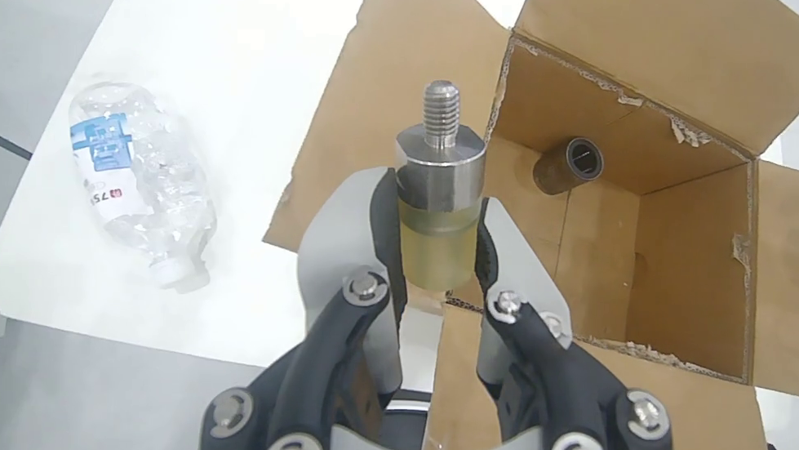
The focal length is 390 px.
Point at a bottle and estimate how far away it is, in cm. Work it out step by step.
Location: (141, 183)
Opposite edges: (110, 81), (182, 292)
Size in the image = √((182 − 110)² + (292 − 81)²) = 223 px
Real size ≈ 19.3 cm
Distance = focal length × real size / size in the image = 390 × 19.3 / 223 = 33.8 cm
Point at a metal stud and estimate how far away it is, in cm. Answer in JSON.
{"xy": [441, 166], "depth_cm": 11.4}
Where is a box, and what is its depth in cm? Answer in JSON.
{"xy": [685, 273], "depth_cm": 43.2}
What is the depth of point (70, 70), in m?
0.862
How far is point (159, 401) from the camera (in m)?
0.813
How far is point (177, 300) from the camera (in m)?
0.345
